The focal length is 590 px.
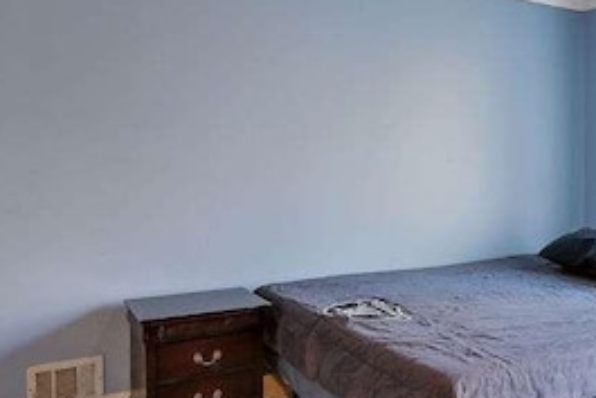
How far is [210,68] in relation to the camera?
2920 millimetres

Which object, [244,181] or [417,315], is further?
[244,181]

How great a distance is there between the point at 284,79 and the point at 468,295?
141 centimetres

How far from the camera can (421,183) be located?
11.3 feet

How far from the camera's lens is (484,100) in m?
3.63

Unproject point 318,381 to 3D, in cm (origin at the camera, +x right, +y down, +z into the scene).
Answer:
(10, 70, 238)

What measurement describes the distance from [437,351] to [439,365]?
12 cm

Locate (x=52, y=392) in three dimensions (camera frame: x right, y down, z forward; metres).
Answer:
(-0.99, 0.79, 2.74)

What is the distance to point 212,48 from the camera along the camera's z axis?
2.92 metres

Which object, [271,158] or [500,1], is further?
[500,1]

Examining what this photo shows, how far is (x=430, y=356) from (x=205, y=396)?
1083mm

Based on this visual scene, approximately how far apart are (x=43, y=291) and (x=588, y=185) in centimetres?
341

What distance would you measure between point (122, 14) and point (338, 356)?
69.5 inches

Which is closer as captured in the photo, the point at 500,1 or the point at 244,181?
the point at 244,181

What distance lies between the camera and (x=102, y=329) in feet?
9.22

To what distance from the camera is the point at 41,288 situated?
107 inches

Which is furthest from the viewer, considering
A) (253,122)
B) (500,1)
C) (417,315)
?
(500,1)

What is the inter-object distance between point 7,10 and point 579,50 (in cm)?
347

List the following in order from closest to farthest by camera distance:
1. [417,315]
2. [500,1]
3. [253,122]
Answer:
1. [417,315]
2. [253,122]
3. [500,1]

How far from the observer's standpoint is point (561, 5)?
3819mm

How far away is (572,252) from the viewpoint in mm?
3063

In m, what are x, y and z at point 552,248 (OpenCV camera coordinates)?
(1.46, 0.28, 3.23)

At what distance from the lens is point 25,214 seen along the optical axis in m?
2.68
